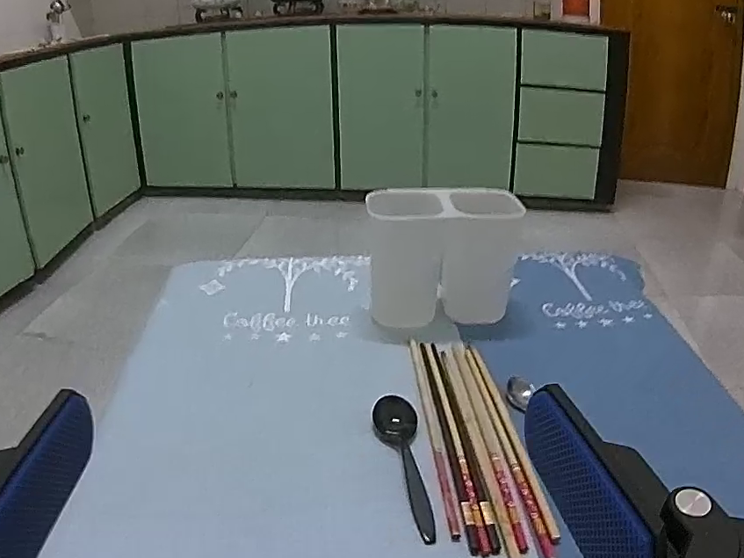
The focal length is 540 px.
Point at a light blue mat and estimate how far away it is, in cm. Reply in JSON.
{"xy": [220, 517], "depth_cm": 32.9}
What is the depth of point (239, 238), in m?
2.01
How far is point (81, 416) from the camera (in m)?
0.10
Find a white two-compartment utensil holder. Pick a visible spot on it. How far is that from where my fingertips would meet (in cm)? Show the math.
Where the fingertips would meet: at (306, 375), depth ~ 13.1 cm
White two-compartment utensil holder: at (444, 257), depth ~ 51.1 cm
Ahead = object depth - fingertip depth = 51.1 - 13.1 = 38.0 cm
Right of the fingertips ~ 13.3 cm
Down from the fingertips ~ -1.3 cm
Total distance = sqrt(ahead**2 + right**2 + down**2) = sqrt(38.0**2 + 13.3**2 + (-1.3)**2) = 40.3 cm
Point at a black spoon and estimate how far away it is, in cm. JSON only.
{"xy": [404, 460], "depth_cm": 36.7}
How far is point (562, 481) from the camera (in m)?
0.09
